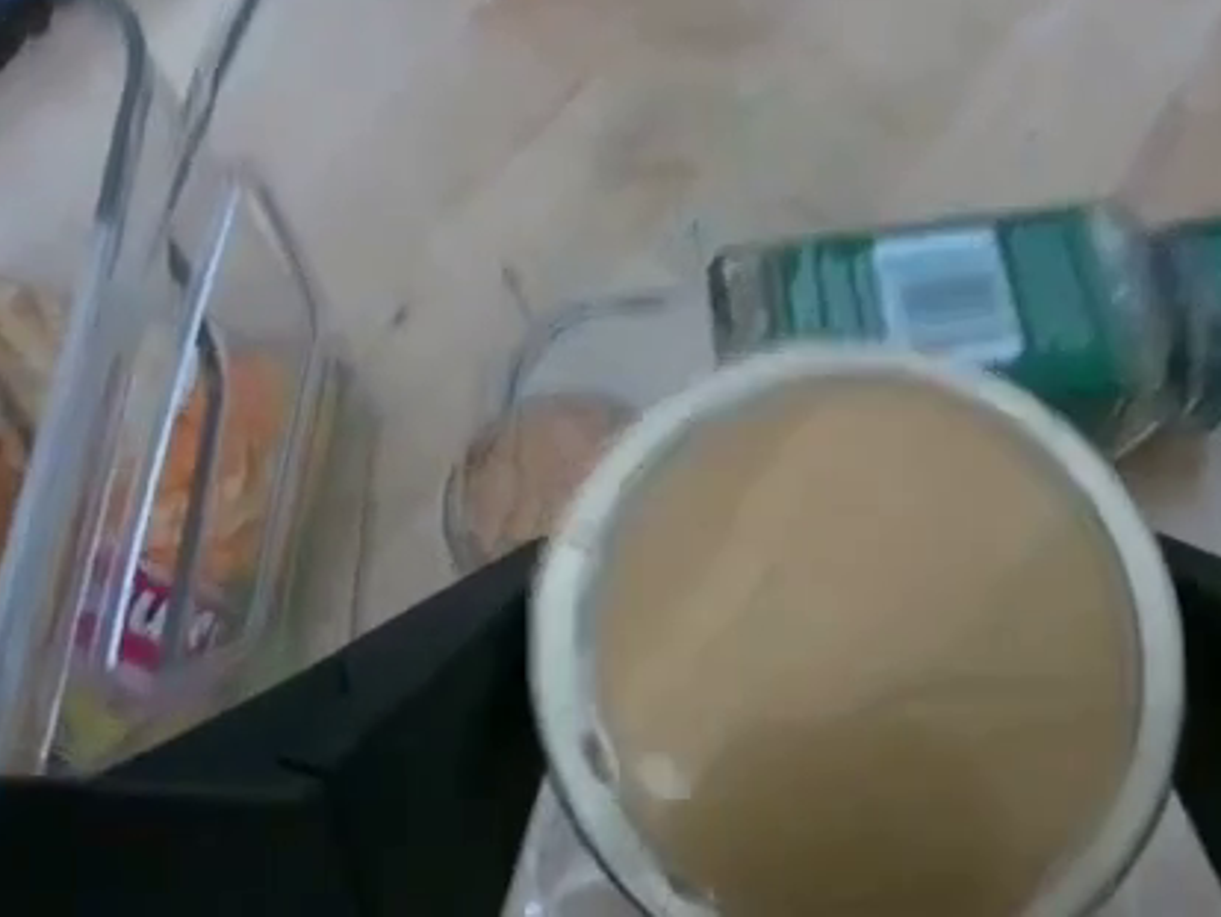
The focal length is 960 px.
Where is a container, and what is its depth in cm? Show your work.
Position in the image: (774, 679)
Opposite edges: (532, 630), (1178, 630)
Apparent size = 1178 - 532 = 646 px
True size ≈ 5.5 cm
Distance from the camera = focal length * true size / apparent size = 960 * 5.5 / 646 = 8.2 cm
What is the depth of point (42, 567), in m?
0.104
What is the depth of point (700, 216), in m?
0.244
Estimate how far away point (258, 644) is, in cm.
19.4
